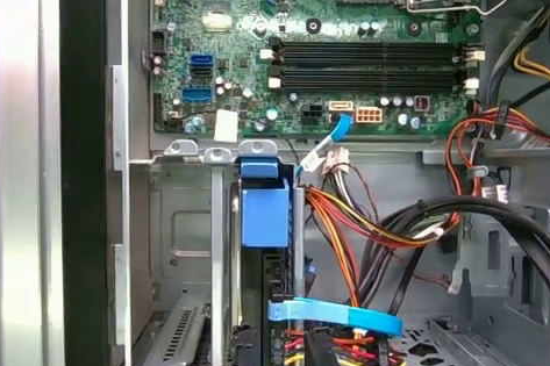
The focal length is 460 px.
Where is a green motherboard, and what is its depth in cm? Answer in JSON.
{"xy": [283, 30], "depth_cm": 34.4}
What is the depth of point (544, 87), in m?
0.352
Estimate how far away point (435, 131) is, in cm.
34.9
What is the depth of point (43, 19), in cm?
36.2
